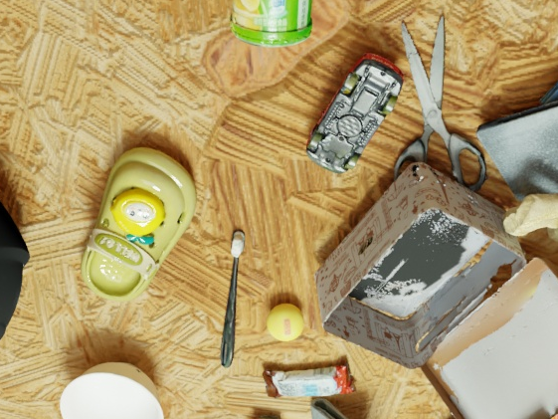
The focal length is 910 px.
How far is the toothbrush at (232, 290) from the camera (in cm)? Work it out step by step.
Opposite edges: (239, 229), (226, 367)
True size parallel to the image plane ≈ 15.0 cm
Size in pixels = √((239 - 226)² + (367 - 229)²) = 139 px
Depth = focal length · true size / size in pixels = 910 · 15.0 / 139 = 98.2 cm
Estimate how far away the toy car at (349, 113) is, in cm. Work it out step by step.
Opposite edges: (388, 60), (322, 167)
True size parallel to the image plane ≈ 11.4 cm
Size in pixels = √((388 - 322)² + (167 - 60)²) = 126 px
Depth = focal length · true size / size in pixels = 910 · 11.4 / 126 = 82.3 cm
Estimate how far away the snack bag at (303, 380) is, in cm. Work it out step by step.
Opposite edges: (266, 385), (353, 379)
True size parallel to the image plane ≈ 9.8 cm
Size in pixels = √((353 - 266)² + (385 - 379)²) = 87 px
Depth = focal length · true size / size in pixels = 910 · 9.8 / 87 = 102.5 cm
